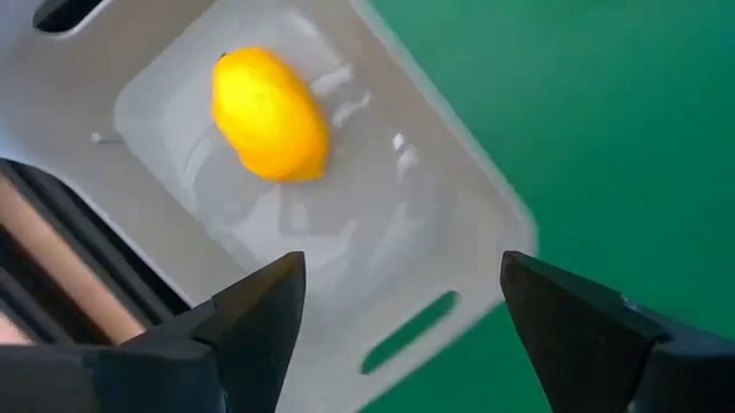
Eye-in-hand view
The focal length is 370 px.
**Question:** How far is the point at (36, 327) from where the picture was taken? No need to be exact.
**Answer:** 8 inches

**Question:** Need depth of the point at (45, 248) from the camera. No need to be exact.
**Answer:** 8 inches

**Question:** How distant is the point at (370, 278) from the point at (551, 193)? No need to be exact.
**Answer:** 5 inches

